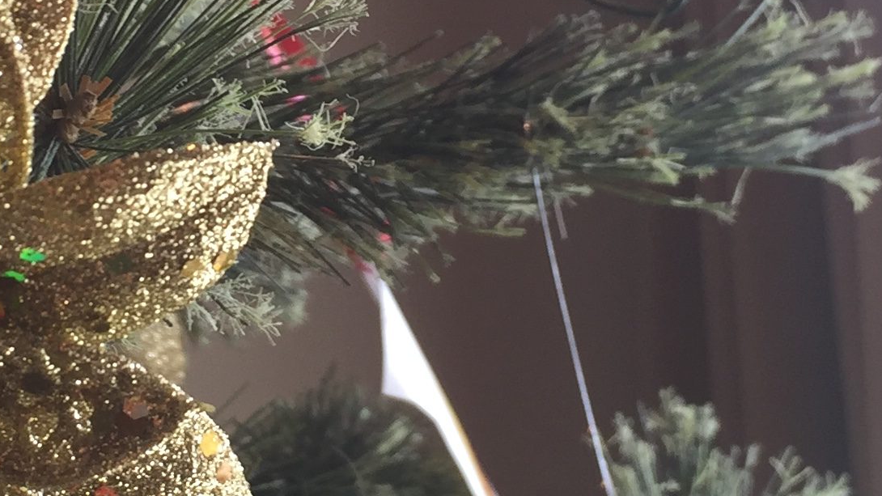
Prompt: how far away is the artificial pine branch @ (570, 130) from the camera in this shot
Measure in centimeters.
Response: Around 32.1 centimeters.

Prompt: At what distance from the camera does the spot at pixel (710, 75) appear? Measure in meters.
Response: Around 0.337 meters.

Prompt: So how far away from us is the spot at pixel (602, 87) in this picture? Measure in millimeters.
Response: Around 326 millimeters.

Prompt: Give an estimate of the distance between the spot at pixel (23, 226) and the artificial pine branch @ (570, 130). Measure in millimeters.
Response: Around 116 millimeters.

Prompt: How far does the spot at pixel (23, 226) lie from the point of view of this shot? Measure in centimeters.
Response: Around 23.4 centimeters.

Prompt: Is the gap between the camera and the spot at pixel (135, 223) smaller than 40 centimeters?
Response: Yes.

